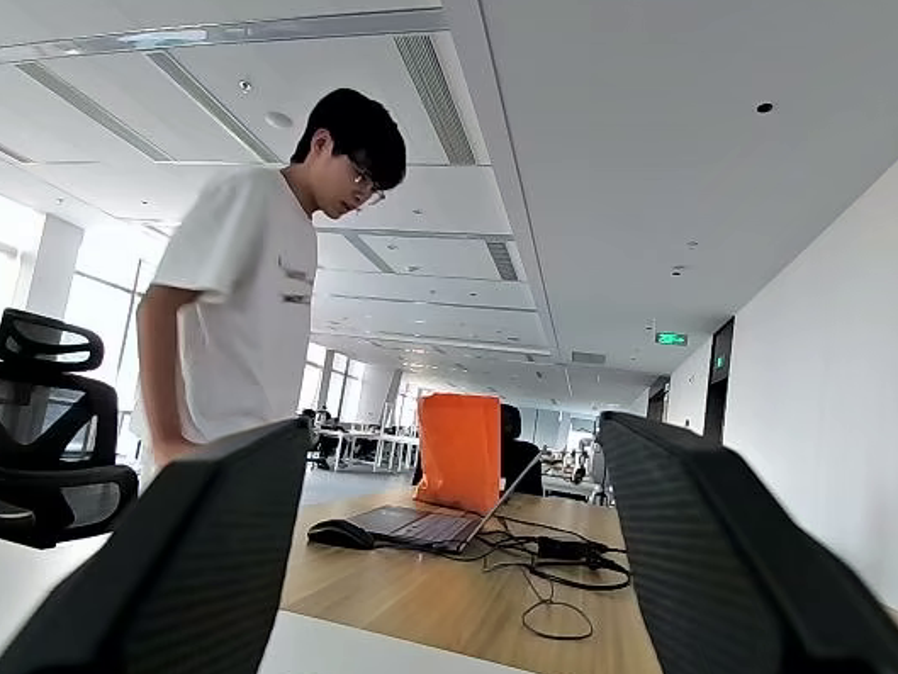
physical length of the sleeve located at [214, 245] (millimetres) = 214
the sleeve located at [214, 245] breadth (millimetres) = 140
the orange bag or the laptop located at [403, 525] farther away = orange bag
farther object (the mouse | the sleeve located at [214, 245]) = sleeve
